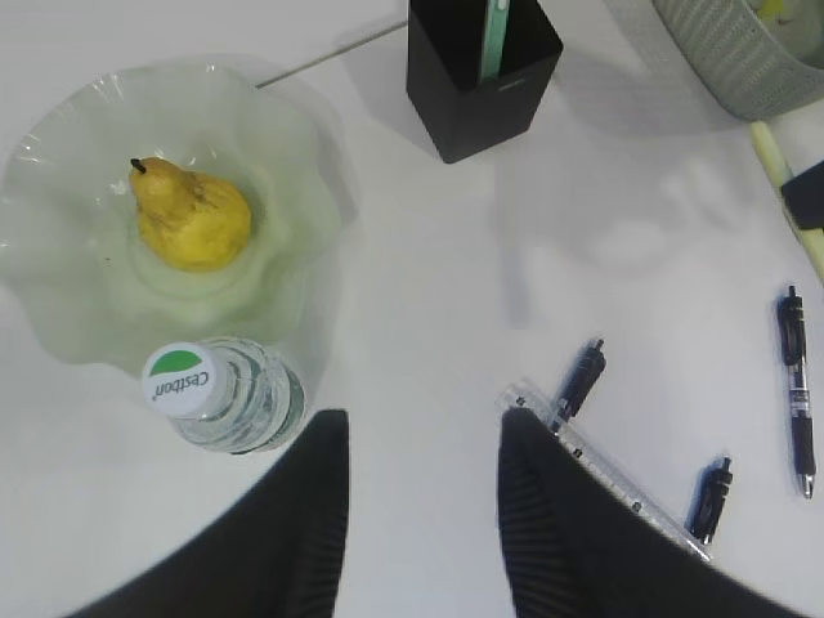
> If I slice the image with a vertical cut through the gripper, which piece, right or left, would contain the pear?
left
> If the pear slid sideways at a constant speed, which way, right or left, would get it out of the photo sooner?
left
